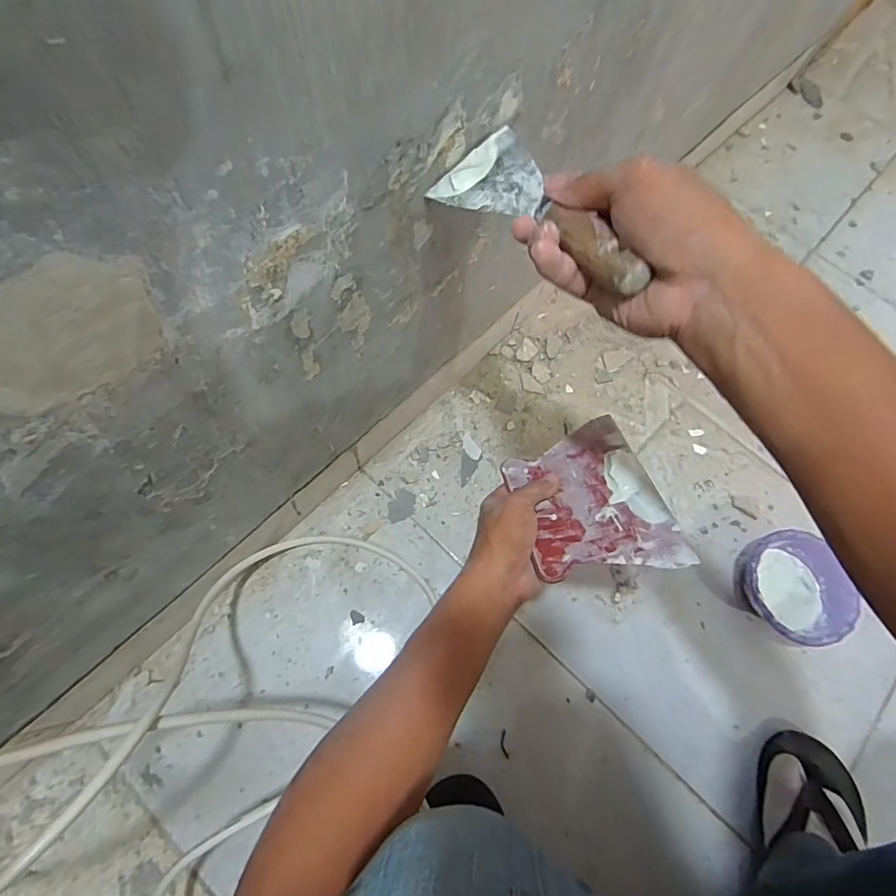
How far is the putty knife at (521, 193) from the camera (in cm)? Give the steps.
Edges: (445, 174), (651, 280)
Real size across the view ≈ 13.9 cm
Size in pixels = √((651 - 445)² + (280 - 174)²) = 232 px
Focal length ≈ 510 px
Distance = focal length · real size / size in pixels = 510 · 13.9 / 232 = 30.6 cm
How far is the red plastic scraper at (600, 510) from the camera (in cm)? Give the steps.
Edges: (599, 416), (673, 570)
Real size across the view ≈ 15.4 cm
Size in pixels = √((673 - 599)² + (570 - 416)²) = 171 px
Distance = focal length · real size / size in pixels = 510 · 15.4 / 171 = 45.9 cm
